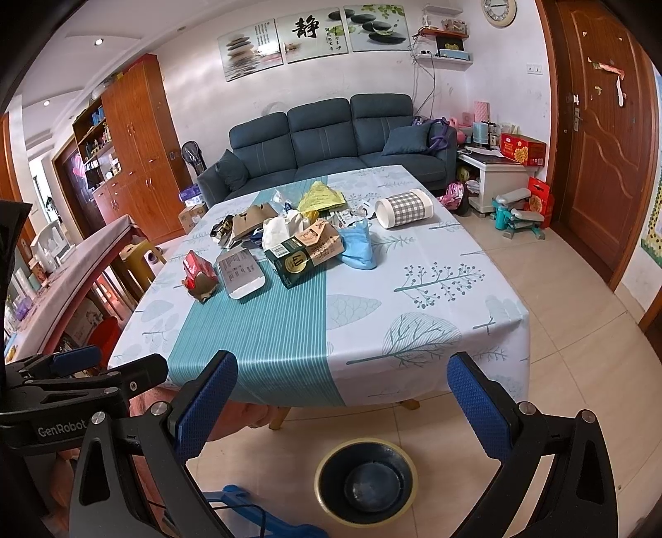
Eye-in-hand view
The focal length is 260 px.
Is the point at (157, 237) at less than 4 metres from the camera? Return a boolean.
true

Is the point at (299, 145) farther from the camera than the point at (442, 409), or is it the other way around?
the point at (299, 145)

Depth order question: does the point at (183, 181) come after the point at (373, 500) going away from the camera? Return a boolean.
true

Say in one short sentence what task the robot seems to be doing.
The robot seems to be clearing trash off the table into a bin.

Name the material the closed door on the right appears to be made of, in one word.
Wood

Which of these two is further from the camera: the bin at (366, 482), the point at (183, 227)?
the point at (183, 227)

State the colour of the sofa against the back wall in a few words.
Dark blue-grey

